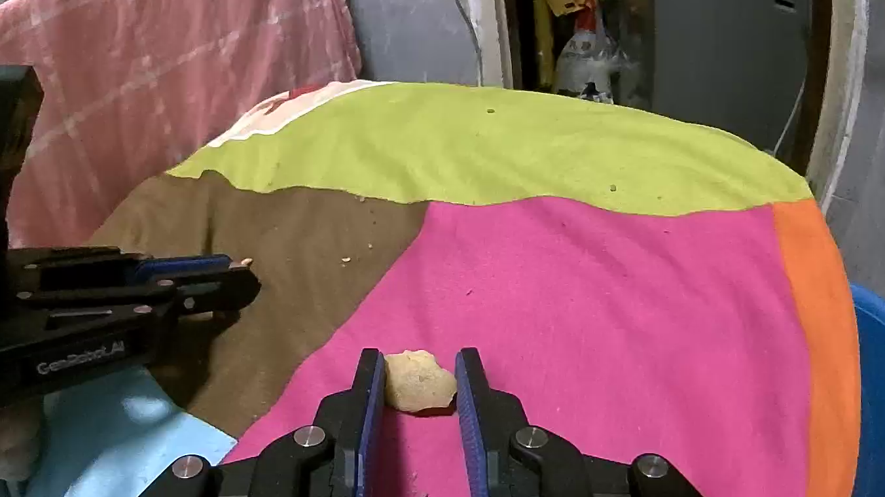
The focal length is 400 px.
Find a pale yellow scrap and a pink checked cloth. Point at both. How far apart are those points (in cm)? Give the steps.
Pale yellow scrap: pixel (417, 382), depth ≈ 11.5 cm
Pink checked cloth: pixel (175, 36), depth ≈ 32.7 cm
Offset in the image plane ≈ 37.2 cm
Depth offset = 32.7 - 11.5 = 21.2 cm
Total distance = sqrt(offset in the image plane^2 + depth offset^2) = sqrt(37.2^2 + 21.2^2) = 42.8 cm
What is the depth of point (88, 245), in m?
0.24
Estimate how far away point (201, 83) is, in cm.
37.5
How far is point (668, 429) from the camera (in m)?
0.09
